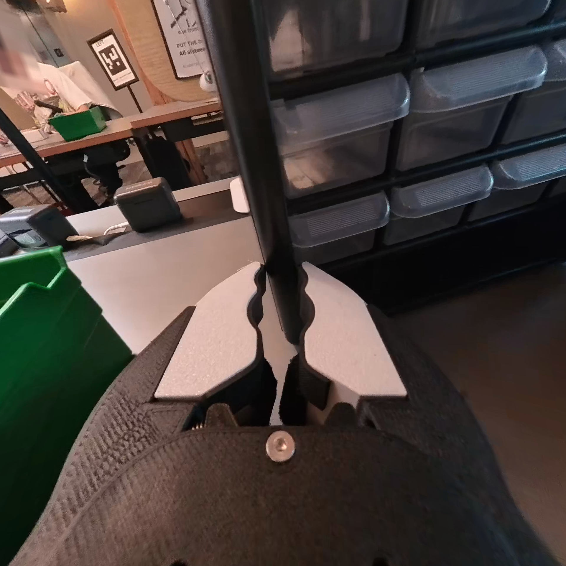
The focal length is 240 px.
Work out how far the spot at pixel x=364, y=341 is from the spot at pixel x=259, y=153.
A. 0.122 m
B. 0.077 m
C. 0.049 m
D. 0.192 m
B

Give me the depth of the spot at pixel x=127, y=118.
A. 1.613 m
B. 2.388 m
A

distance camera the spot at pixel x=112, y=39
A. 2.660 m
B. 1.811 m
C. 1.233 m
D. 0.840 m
B

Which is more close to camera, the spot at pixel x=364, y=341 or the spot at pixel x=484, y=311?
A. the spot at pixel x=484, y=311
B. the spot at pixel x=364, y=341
B

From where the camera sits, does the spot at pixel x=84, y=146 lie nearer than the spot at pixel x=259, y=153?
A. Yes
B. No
B

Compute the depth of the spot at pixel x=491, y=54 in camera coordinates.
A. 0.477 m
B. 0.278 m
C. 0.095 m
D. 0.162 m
C

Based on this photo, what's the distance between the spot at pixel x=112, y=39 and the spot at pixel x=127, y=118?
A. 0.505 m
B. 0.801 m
B

